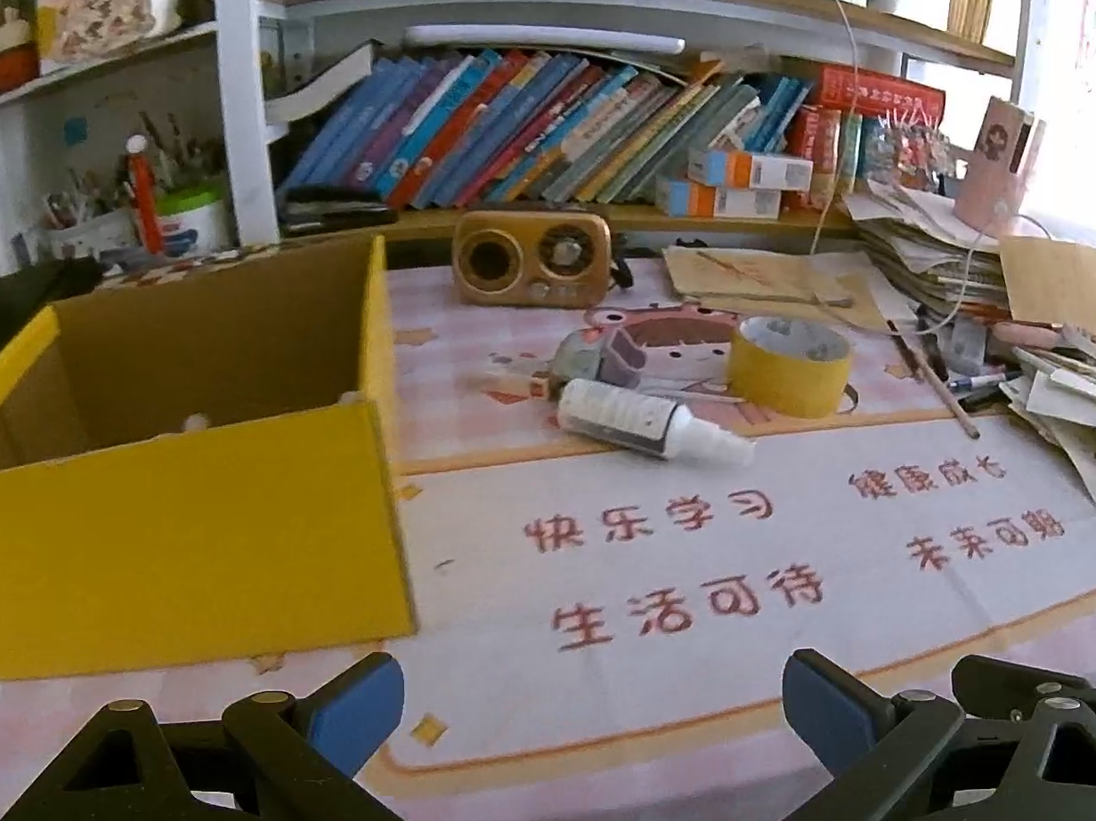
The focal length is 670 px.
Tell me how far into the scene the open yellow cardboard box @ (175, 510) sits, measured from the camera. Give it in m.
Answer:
Maybe 0.204 m.
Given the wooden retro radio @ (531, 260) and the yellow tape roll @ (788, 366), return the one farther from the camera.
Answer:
My answer is the wooden retro radio.
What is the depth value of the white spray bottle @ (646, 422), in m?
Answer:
It's about 0.375 m away.
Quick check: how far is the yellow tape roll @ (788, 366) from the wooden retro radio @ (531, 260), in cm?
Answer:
The distance is about 24.2 cm.
